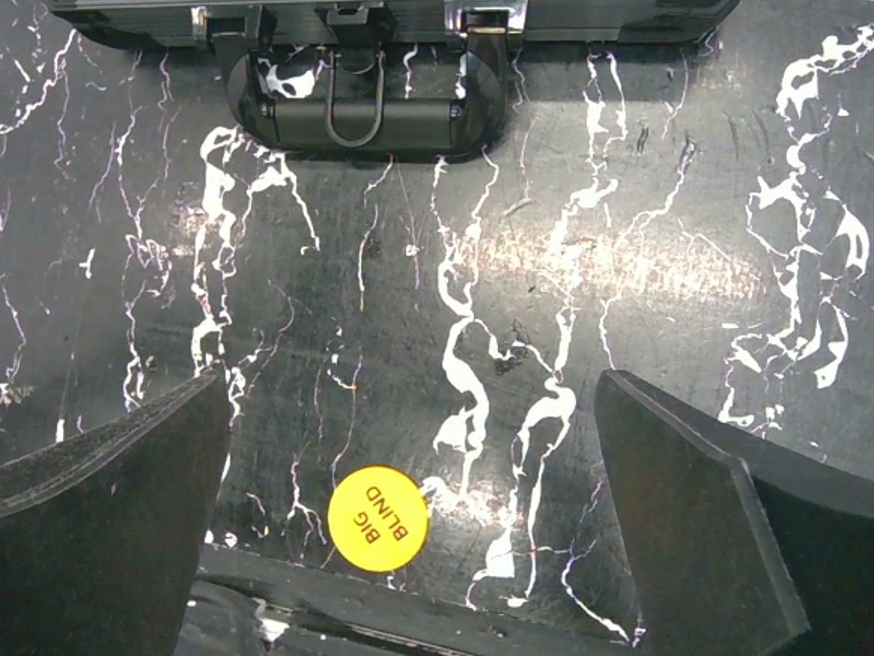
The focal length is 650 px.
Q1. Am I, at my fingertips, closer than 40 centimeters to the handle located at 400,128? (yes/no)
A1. yes

